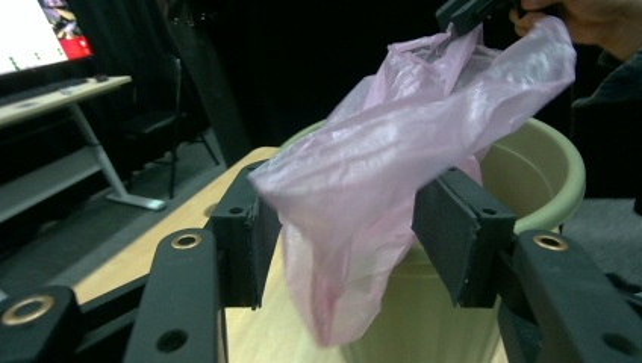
1. How far away from the viewer does the point at (64, 82) sit?
About 5.6 ft.
2. Work out whether the point at (371, 168) or the point at (221, 105) is the more distant one.
The point at (221, 105).
3. What's the distance from my viewpoint to the point at (140, 188)?
About 7.1 ft.
4. Find the depth of the point at (31, 37).
About 5.2 ft.
5. Ranking the point at (521, 318) and the point at (140, 70) by distance from the camera, which comes out farther?
The point at (140, 70).
